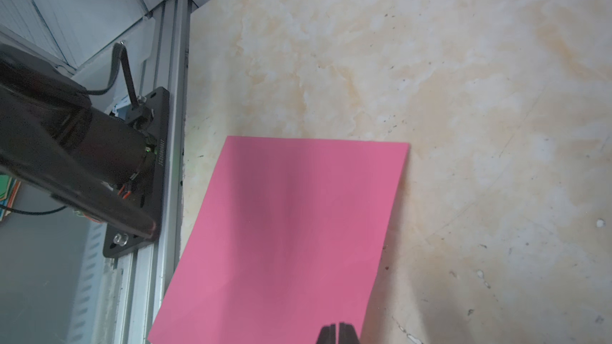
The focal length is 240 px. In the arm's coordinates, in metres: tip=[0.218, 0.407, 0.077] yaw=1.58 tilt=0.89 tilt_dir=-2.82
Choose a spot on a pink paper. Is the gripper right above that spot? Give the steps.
Pink paper: pixel (275, 274)
Going straight down, the gripper lands at: (374, 317)
Gap right in the picture ≈ -0.075 m
Gap up in the picture ≈ 0.024 m
Picture right, in the arm's axes = (cos(yaw), sin(yaw)) = (cos(1.58), sin(1.58)) = (-0.009, 1.000)
Picture up, in the arm's axes = (-sin(yaw), cos(yaw)) = (-1.000, -0.009)
Move = gap right · picture right + gap up · picture up = -0.075 · (-0.009, 1.000) + 0.024 · (-1.000, -0.009) = (-0.023, -0.075) m
Goal = tip + move = (0.218, 0.407) + (-0.023, -0.075) = (0.195, 0.332) m
Distance to move = √((-0.023)² + (-0.075)²) = 0.078 m
Lined up (within 0.02 m)? 0.078 ≥ 0.02, so no
